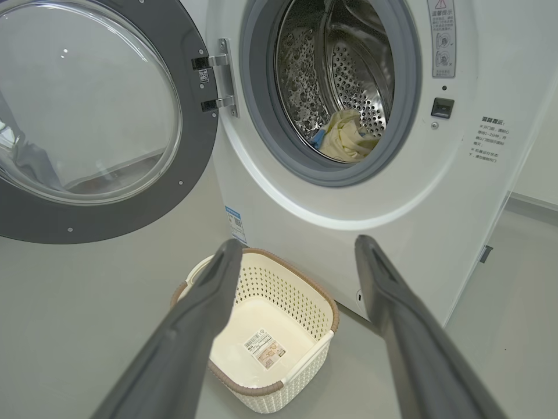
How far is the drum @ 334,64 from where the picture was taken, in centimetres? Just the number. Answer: 69.4
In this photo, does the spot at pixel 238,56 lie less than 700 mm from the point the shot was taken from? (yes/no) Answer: yes
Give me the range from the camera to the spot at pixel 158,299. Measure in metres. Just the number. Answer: 0.737
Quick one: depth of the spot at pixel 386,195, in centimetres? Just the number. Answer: 43.7
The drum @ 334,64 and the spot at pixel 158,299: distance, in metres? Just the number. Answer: 0.724
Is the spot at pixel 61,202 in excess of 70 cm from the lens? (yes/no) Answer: no
